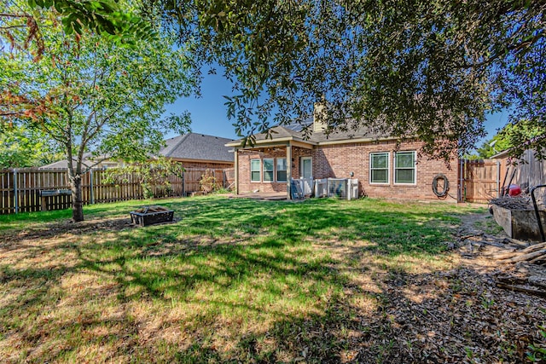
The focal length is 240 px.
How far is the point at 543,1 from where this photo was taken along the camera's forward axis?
2268 millimetres

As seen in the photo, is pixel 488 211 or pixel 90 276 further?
pixel 488 211

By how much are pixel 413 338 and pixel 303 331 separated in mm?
931

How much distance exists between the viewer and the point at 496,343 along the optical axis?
196cm

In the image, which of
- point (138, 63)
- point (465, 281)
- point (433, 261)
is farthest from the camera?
point (138, 63)

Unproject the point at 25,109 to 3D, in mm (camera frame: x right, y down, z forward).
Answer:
(-3561, -1042, 3475)

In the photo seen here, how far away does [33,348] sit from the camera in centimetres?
195

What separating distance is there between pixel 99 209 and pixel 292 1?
33.9ft

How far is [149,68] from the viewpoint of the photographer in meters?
6.39

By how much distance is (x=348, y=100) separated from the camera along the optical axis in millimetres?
4250

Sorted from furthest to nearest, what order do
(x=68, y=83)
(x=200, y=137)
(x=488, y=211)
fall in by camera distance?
(x=200, y=137) > (x=488, y=211) > (x=68, y=83)

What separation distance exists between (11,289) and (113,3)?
3503 mm

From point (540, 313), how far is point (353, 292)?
5.53ft

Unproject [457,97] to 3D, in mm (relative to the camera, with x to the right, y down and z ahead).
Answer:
(2914, -1332, 3814)

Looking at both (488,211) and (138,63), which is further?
(488,211)

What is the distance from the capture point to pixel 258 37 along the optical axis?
233 centimetres

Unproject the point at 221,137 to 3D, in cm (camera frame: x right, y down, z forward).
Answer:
(-518, -445, 2428)

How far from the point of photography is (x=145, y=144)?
7.41m

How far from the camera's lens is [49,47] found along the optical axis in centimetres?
525

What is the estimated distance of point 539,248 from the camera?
358cm

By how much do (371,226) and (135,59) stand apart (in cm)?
749

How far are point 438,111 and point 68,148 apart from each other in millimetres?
8845
